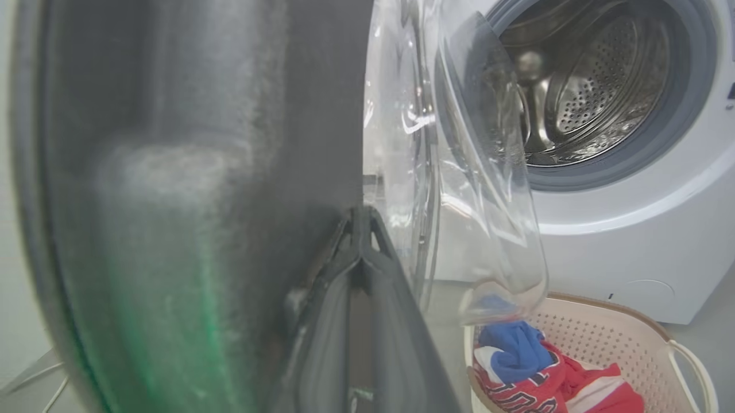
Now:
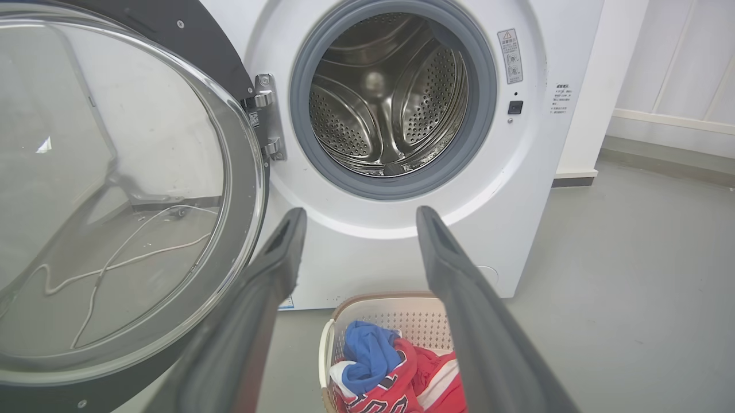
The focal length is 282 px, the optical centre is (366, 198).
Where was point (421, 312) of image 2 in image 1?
[571, 318]
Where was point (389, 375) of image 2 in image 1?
[541, 372]
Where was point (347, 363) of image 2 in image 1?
[495, 349]
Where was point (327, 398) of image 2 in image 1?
[474, 377]
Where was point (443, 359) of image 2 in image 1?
[593, 373]
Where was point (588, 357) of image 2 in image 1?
out of view
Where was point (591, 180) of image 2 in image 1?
out of view
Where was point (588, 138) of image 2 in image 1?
out of view
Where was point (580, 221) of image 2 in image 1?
out of view
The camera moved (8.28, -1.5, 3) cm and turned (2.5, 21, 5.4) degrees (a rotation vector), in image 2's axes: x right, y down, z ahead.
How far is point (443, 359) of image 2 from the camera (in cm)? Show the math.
In image 1: (593, 373)
Lens distortion: too large to triangulate
Depth ≈ 53.7 cm
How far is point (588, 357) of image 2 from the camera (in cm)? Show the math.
In image 1: out of view, so can't triangulate
Depth ≈ 57.2 cm
